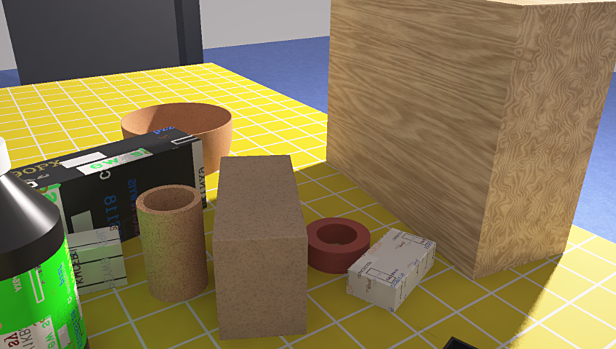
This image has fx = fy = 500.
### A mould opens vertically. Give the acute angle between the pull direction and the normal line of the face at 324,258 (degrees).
90

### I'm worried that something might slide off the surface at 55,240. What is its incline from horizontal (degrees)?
90

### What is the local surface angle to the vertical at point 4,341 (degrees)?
0

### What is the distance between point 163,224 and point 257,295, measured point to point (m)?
0.076

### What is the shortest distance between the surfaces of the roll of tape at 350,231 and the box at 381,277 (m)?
0.006

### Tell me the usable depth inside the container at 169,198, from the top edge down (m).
0.065

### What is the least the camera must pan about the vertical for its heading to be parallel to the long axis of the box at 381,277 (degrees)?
34

